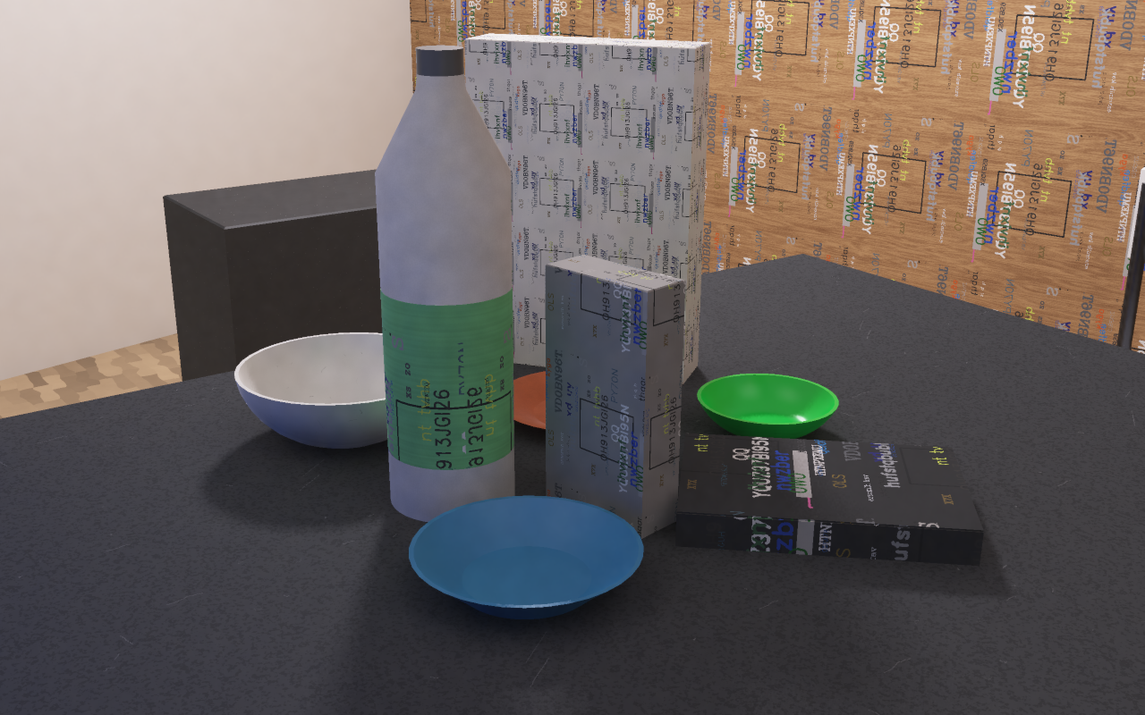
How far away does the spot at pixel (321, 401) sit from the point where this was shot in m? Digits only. 1.046
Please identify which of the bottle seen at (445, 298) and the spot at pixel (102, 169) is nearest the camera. bottle seen at (445, 298)
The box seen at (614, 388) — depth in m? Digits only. 0.822
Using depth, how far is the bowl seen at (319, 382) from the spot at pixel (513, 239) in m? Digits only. 0.212
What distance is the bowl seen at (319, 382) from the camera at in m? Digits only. 1.056
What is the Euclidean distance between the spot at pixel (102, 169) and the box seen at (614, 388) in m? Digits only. 3.384
